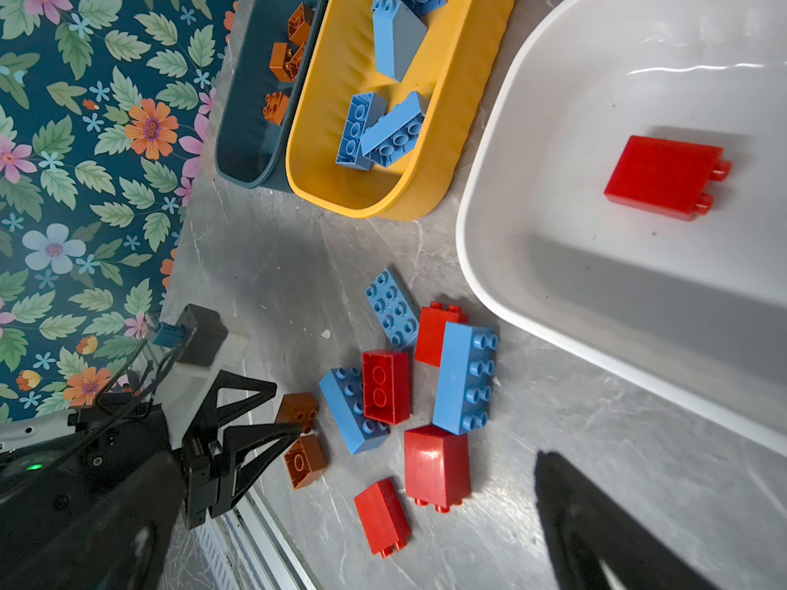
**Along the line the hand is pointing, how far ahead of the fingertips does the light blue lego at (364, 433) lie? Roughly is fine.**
Roughly 14 cm ahead of the tips.

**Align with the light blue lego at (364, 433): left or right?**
It's right for the light blue lego at (364, 433).

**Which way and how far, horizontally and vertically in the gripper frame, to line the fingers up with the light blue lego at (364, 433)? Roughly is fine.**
It's 1 cm to the right and 15 cm down.

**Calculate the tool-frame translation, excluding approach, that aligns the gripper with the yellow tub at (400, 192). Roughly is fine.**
Aligning the claw with the yellow tub at (400, 192) in the end effector's frame takes 3 cm to the right and 2 cm up.

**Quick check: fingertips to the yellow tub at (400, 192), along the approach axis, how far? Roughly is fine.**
Roughly 17 cm.

